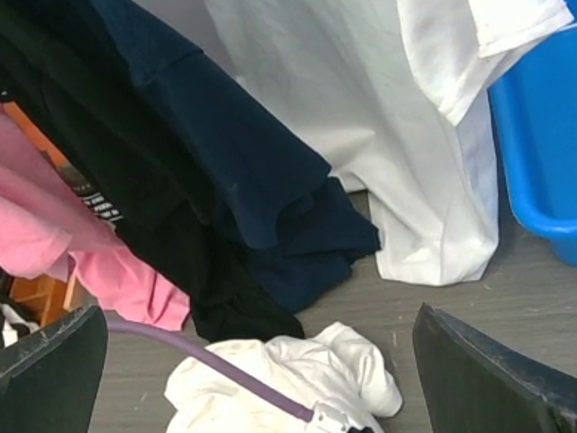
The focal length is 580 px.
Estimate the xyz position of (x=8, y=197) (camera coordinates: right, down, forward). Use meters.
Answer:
(-0.296, -0.020, 0.605)

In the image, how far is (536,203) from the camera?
1.666 feet

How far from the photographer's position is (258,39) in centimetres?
69.7

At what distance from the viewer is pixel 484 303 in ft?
1.98

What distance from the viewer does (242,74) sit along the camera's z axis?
2.503 ft

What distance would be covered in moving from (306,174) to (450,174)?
14.6 centimetres

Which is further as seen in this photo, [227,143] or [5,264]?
[5,264]

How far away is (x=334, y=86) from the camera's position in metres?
0.69

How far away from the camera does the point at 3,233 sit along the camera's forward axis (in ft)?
1.85

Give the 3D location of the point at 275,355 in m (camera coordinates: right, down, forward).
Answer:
(-0.014, 0.144, 0.599)

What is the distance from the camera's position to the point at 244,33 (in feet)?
2.31

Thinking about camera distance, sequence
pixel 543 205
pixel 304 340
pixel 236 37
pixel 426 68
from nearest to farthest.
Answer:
pixel 426 68 < pixel 543 205 < pixel 304 340 < pixel 236 37

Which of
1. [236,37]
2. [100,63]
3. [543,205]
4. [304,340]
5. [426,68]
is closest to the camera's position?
[426,68]

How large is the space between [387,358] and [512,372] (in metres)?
0.54

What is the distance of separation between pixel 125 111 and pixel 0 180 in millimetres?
227

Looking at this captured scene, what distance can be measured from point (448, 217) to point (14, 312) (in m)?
0.63

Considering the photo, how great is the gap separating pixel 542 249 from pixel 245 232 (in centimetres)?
31.0

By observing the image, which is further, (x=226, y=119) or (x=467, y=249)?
(x=467, y=249)

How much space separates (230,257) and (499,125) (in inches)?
12.92

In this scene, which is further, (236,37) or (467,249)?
(236,37)

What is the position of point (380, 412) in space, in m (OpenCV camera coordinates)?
(0.092, 0.196, 0.574)

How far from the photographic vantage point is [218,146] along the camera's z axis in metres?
0.48

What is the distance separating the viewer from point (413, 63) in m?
0.40
